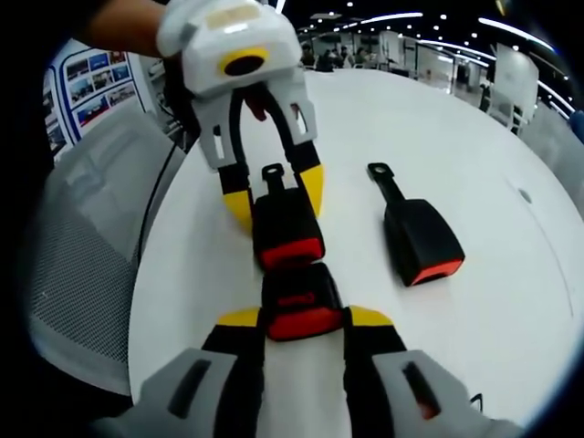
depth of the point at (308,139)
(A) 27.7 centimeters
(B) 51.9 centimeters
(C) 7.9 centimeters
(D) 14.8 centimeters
(D) 14.8 centimeters
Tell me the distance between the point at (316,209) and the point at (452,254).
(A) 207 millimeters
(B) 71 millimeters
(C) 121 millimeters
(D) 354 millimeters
(C) 121 millimeters
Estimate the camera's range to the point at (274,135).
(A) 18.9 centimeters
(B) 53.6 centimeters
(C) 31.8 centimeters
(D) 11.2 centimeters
(C) 31.8 centimeters
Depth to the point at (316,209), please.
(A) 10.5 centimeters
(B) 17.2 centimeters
(B) 17.2 centimeters
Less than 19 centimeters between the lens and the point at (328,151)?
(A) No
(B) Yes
(A) No
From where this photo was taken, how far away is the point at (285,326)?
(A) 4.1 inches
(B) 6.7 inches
(A) 4.1 inches
